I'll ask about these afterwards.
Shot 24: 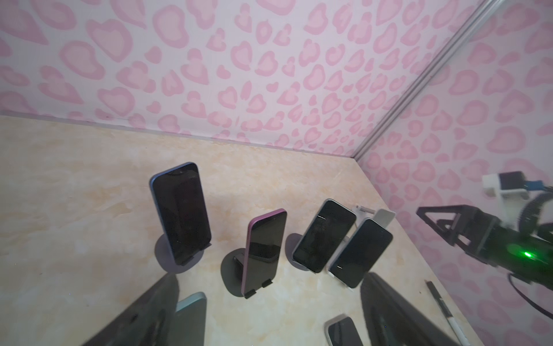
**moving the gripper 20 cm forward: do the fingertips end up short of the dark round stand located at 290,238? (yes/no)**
yes

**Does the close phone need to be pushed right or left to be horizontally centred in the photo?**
left

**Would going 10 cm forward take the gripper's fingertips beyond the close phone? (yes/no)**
no

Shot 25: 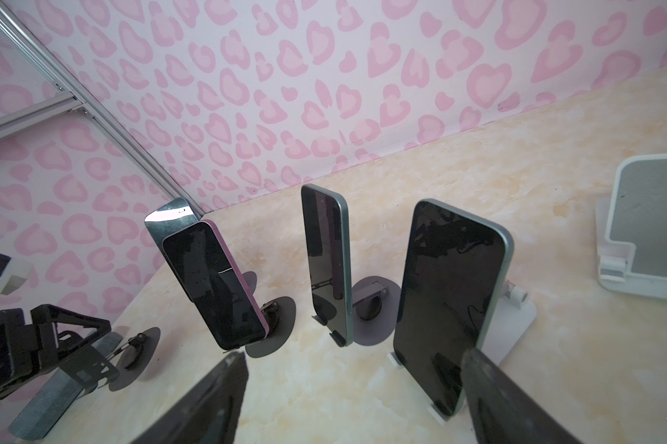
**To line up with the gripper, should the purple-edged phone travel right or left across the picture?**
right

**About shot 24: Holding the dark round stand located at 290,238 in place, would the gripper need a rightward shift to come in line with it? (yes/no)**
yes

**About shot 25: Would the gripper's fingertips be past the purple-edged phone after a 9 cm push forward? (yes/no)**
no

